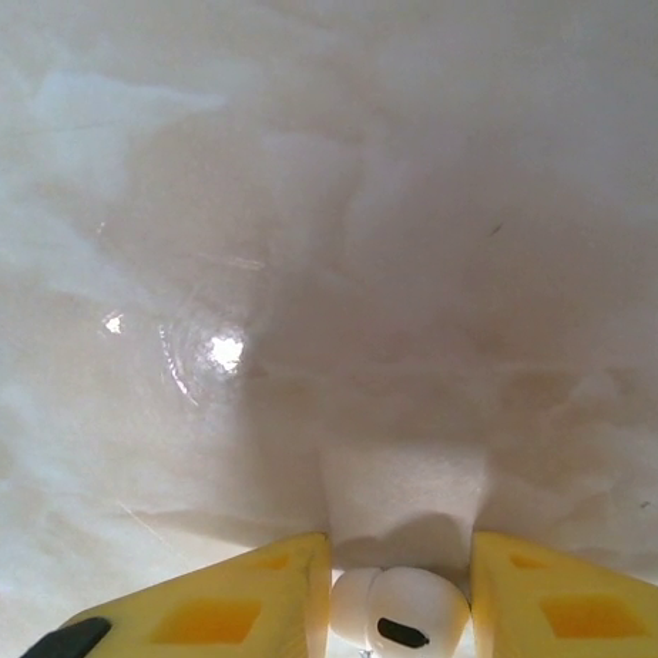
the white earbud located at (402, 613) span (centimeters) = 2.2
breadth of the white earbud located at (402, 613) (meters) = 0.016
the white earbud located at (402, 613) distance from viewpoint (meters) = 0.089
